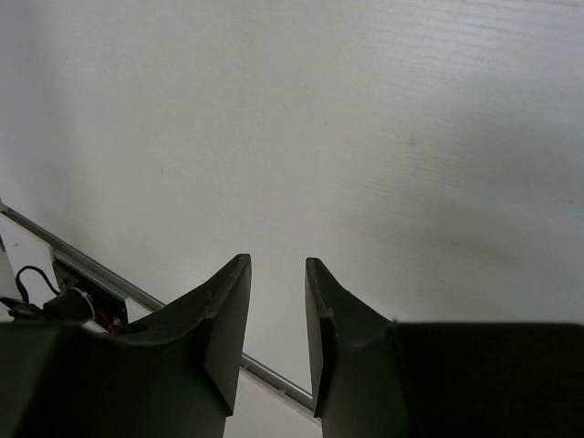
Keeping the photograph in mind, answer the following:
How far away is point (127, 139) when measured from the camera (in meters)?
0.402

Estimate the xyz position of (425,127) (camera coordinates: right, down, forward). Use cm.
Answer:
(8.7, -6.4, 23.3)

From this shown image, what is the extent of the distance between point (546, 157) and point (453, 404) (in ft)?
0.740

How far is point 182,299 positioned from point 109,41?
36.6cm

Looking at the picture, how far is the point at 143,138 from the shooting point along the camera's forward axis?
386mm

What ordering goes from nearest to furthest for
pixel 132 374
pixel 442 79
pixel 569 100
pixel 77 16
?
pixel 132 374
pixel 569 100
pixel 442 79
pixel 77 16

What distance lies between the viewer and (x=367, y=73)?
239 mm

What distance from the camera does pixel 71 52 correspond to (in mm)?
396

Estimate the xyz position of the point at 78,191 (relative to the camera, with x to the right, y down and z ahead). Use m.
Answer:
(-0.306, -0.048, 0.506)

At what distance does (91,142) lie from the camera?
441 millimetres

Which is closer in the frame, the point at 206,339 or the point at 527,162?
the point at 206,339

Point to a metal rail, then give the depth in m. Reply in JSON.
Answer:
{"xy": [137, 293], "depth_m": 0.529}

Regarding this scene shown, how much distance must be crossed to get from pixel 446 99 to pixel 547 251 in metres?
0.115

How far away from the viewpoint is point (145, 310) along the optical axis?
52.8 centimetres

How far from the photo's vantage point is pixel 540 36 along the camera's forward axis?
0.611ft

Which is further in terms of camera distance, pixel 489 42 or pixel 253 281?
pixel 253 281

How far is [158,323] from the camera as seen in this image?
0.079 m

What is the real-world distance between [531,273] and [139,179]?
0.394 meters
